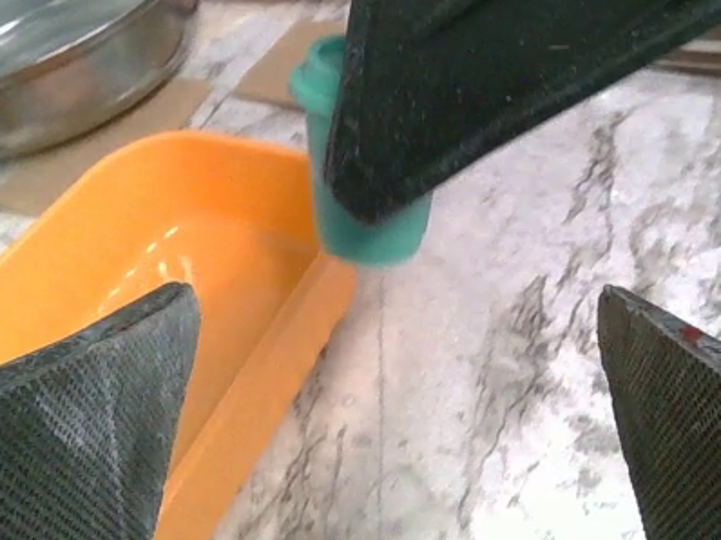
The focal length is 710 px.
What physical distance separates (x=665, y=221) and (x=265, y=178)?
220 millimetres

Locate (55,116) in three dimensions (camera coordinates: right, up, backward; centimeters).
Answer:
(-20.5, 10.3, -48.1)

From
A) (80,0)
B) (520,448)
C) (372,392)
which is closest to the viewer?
(520,448)

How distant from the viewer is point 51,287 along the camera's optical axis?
0.384 meters

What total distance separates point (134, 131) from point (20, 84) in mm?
84

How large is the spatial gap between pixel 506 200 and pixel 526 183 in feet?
0.058

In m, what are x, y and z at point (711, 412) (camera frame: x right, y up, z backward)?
(0.046, -0.019, -0.093)

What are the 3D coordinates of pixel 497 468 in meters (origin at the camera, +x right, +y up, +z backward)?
(0.059, -0.085, -0.310)

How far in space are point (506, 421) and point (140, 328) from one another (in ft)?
0.761

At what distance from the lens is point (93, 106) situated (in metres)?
0.489

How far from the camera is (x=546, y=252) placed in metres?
0.378

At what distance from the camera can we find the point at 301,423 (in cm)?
34.4

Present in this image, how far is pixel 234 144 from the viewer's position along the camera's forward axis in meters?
0.386

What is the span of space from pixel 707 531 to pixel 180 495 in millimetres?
207

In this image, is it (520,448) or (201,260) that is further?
(201,260)

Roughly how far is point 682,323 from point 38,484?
97mm

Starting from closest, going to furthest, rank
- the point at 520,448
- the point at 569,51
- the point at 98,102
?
the point at 569,51, the point at 520,448, the point at 98,102

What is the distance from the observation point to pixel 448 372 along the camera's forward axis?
34.5cm

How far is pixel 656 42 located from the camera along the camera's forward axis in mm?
102

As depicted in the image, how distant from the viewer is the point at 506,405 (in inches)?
12.91

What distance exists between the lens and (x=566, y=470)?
0.303 meters

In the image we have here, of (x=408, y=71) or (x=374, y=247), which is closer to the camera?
(x=408, y=71)

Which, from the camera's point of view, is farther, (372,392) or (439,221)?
(439,221)
